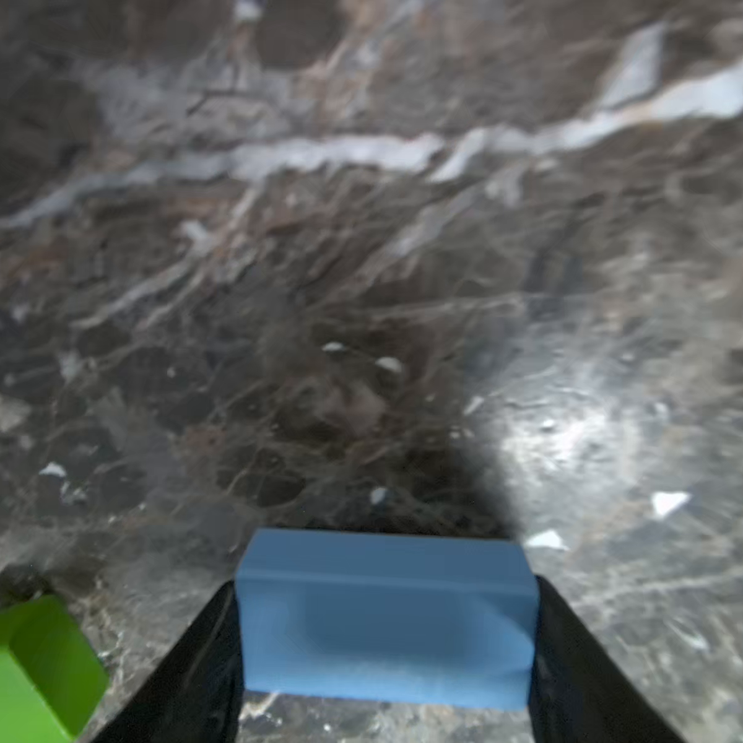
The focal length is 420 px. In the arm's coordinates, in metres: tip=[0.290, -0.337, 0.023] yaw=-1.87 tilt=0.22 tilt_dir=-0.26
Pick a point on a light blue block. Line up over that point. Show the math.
Light blue block: pixel (382, 617)
Spot straight below the gripper: (375, 596)
Offset right in the image ~ 0.001 m
Offset up in the image ~ 0.010 m, after correcting for the viewing angle (in raw pixels, the point is below the landing spot)
Image right, in the arm's axes = (cos(yaw), sin(yaw)) = (cos(-1.87), sin(-1.87)) = (-0.295, -0.956)
Image up, in the arm's axes = (-sin(yaw), cos(yaw)) = (0.956, -0.295)
Move = offset right * image right + offset up * image up = 0.001 * (-0.295, -0.956) + 0.010 * (0.956, -0.295) = (0.009, -0.004) m
New position = tip + move = (0.290, -0.337) + (0.009, -0.004) = (0.299, -0.341) m
Length of the move = sqrt(0.009**2 + (-0.004)**2) = 0.010 m
Already lined up (within 0.02 m)? 0.010 < 0.02, so yes
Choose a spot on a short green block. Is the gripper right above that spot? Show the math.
Short green block: pixel (7, 677)
Spot straight below the gripper: (375, 596)
Offset right in the image ~ -0.082 m
Offset up in the image ~ -0.015 m
Image right, in the arm's axes = (cos(yaw), sin(yaw)) = (cos(-1.87), sin(-1.87)) = (-0.295, -0.956)
Image up, in the arm's axes = (-sin(yaw), cos(yaw)) = (0.956, -0.295)
Move = offset right * image right + offset up * image up = -0.082 * (-0.295, -0.956) + (-0.015) * (0.956, -0.295) = (0.010, 0.083) m
New position = tip + move = (0.290, -0.337) + (0.010, 0.083) = (0.300, -0.254) m
Length of the move = sqrt(0.010**2 + 0.083**2) = 0.084 m
Lined up (within 0.02 m)? 0.084 >= 0.02, so no
